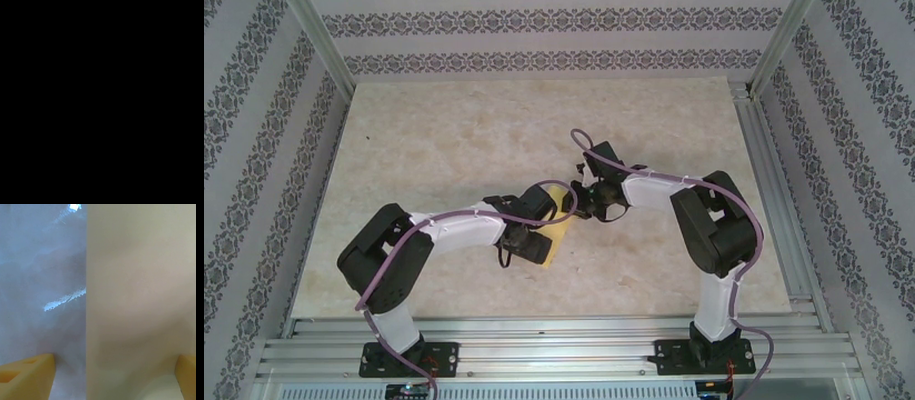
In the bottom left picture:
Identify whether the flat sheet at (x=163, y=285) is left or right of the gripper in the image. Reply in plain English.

The side of the gripper that the flat sheet at (x=163, y=285) is on is the right.

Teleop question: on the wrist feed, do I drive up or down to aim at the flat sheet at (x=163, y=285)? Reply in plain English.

For the fingers to point right at the flat sheet at (x=163, y=285), the wrist-cam view says move up.

